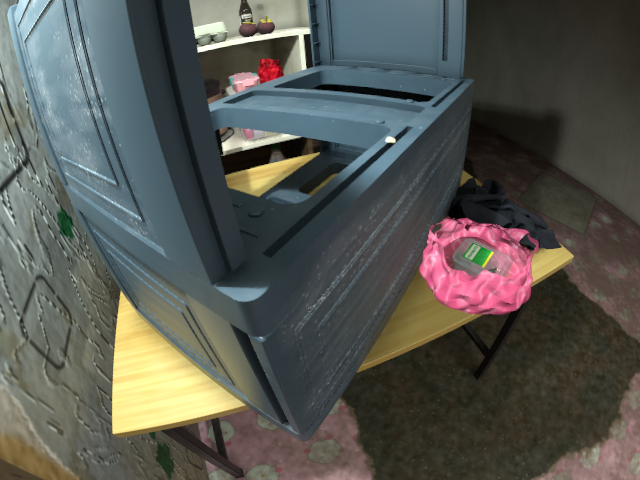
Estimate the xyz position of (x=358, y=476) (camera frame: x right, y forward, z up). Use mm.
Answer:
(110, 753, -676)

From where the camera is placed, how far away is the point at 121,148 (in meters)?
0.168

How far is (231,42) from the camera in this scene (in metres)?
0.854

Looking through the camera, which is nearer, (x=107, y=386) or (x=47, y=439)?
(x=47, y=439)

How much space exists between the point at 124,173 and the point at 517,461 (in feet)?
3.763

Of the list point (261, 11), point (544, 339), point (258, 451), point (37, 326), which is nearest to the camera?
point (37, 326)

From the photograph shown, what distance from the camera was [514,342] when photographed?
1.032 metres

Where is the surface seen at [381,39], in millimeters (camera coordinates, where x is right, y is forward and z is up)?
(145, 657, 474)

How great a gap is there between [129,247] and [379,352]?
366 millimetres

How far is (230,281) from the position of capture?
19.0 cm

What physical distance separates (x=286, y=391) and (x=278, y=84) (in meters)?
0.581

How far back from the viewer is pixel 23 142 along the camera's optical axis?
366mm

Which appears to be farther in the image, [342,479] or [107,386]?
[342,479]

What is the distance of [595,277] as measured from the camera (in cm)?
120.2

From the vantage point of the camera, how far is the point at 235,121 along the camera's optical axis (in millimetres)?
515

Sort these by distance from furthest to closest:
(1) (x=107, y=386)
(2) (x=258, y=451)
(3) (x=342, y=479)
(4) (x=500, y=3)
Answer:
(4) (x=500, y=3)
(2) (x=258, y=451)
(3) (x=342, y=479)
(1) (x=107, y=386)

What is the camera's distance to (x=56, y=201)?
1.532 ft

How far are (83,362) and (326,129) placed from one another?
21.55 inches

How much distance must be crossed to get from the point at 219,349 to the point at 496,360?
106.8 cm

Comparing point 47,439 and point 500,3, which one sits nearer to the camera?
point 47,439

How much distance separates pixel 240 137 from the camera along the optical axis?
115.3 cm

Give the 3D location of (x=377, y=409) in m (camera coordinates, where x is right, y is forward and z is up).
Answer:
(0.181, 0.917, -0.535)

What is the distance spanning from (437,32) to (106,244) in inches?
29.18
